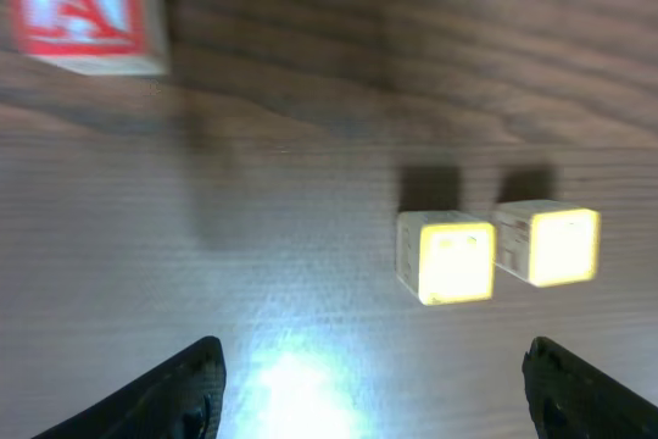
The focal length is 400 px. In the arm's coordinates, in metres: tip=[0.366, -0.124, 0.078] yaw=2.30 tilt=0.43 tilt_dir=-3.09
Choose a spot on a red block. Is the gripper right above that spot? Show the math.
Red block: pixel (99, 37)
Spot straight below the gripper: (318, 275)
Gap right in the image ~ -0.067 m
Gap up in the image ~ 0.083 m
Image right, in the arm's axes = (cos(yaw), sin(yaw)) = (cos(2.30), sin(2.30)) = (-0.666, 0.746)
Image up, in the arm's axes = (-sin(yaw), cos(yaw)) = (-0.746, -0.666)
Move = gap right * image right + gap up * image up = -0.067 * (-0.666, 0.746) + 0.083 * (-0.746, -0.666) = (-0.017, -0.105) m
Target = tip + move = (0.366, -0.124) + (-0.017, -0.105) = (0.349, -0.229) m
Length of the move = sqrt((-0.017)**2 + (-0.105)**2) = 0.106 m
Lined up (within 0.02 m)? 0.106 >= 0.02, so no
